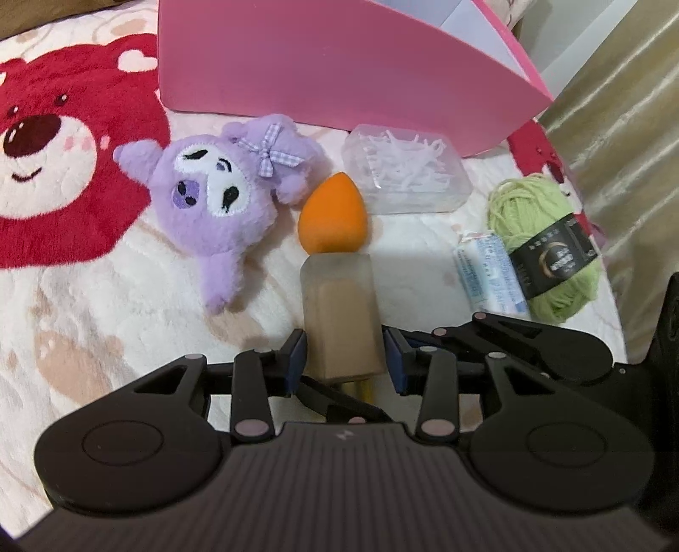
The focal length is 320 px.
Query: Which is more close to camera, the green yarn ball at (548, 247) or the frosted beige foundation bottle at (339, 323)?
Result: the frosted beige foundation bottle
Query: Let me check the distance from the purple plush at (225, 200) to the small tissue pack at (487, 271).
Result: 6.9 inches
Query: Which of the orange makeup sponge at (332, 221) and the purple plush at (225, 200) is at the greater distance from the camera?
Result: the orange makeup sponge
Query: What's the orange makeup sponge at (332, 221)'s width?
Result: 1.5 inches
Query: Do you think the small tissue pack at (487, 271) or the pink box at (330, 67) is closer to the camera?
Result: the pink box
